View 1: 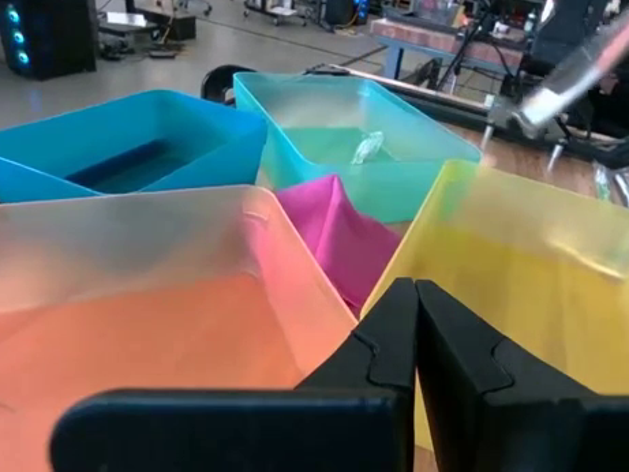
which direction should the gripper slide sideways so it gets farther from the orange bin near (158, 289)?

right

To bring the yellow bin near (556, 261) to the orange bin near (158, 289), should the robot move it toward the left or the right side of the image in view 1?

left

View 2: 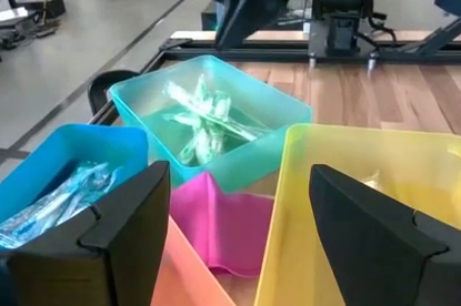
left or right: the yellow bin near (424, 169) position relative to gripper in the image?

right

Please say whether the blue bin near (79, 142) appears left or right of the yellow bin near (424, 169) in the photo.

left

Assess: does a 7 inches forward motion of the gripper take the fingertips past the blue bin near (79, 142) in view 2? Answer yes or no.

no

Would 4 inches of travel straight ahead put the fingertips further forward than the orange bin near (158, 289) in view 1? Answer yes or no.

no

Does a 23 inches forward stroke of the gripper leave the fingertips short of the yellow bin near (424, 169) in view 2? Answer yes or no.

no

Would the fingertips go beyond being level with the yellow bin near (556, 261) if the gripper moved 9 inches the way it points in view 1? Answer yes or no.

no

